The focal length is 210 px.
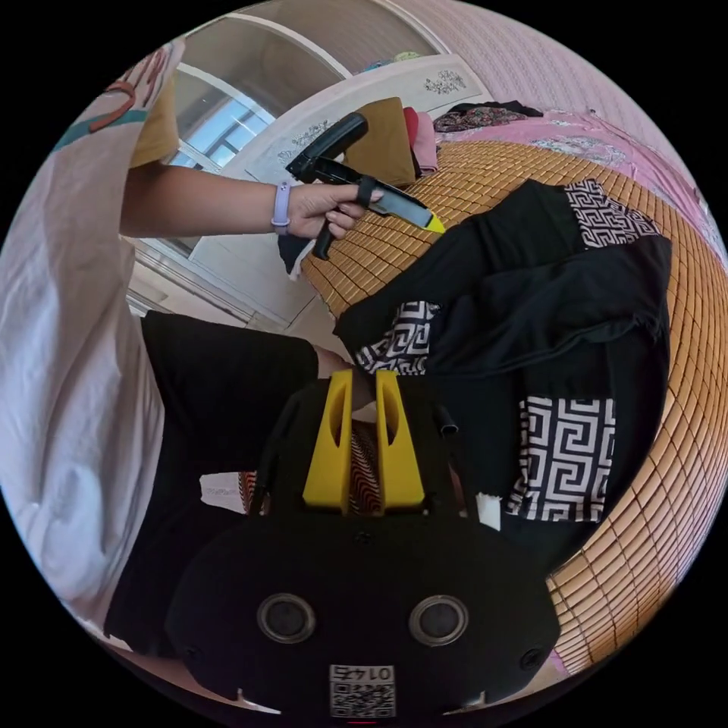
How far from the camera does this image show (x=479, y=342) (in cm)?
22.4

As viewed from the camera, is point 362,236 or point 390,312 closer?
point 390,312

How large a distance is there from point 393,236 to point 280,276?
111.8 centimetres

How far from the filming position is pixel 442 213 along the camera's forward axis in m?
0.348

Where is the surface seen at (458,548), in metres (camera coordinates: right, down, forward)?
(0.024, 0.045, 0.040)

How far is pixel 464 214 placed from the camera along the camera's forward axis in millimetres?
315

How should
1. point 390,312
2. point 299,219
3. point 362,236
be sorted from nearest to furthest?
point 299,219, point 390,312, point 362,236

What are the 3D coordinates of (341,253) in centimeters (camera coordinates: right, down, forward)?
(-6.0, -30.8, 50.1)

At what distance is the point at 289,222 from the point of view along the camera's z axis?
22.2 centimetres

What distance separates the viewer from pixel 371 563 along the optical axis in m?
0.038

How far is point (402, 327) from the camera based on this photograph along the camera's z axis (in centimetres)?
28.0

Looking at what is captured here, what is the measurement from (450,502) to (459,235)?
386 mm

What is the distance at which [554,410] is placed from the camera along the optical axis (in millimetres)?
157

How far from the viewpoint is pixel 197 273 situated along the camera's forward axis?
998 mm

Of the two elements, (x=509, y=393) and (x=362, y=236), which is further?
(x=362, y=236)

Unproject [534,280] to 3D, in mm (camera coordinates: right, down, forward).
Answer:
(214, -116, 202)

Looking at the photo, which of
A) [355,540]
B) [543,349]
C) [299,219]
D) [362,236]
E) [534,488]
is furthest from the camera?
[362,236]

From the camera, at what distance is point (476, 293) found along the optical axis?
0.810ft

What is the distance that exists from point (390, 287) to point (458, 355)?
17.6cm

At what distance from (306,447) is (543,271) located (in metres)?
0.322

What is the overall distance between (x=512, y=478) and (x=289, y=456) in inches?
8.13

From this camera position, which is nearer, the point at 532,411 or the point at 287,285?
the point at 532,411

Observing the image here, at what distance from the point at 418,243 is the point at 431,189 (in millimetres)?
235
